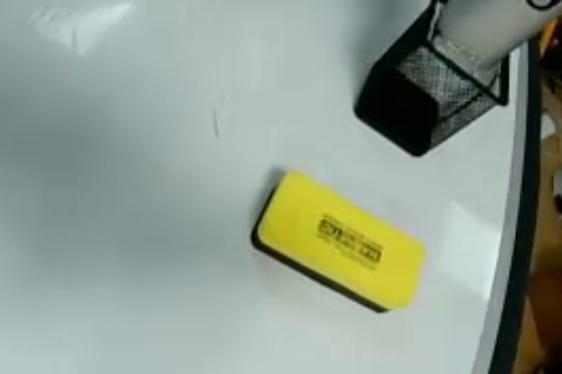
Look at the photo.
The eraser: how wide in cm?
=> 5.4 centimeters
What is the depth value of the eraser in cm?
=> 27.4 centimeters
